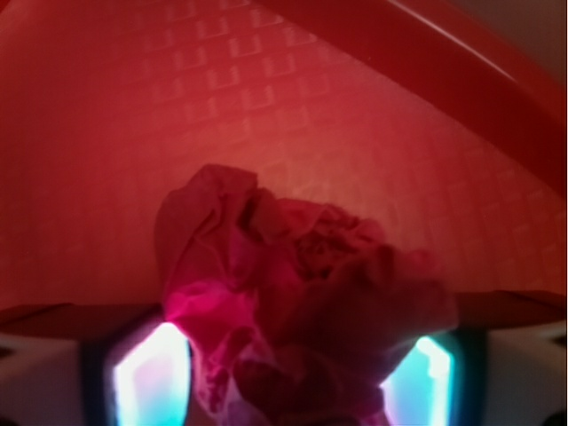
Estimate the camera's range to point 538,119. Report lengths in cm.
~7.2 cm.
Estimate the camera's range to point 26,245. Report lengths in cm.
~8.2 cm.
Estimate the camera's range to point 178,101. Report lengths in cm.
~8.5 cm.
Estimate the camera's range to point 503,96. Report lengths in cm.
~7.3 cm.
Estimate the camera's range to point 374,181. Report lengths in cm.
~8.5 cm.
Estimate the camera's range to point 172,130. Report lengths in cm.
~8.5 cm.
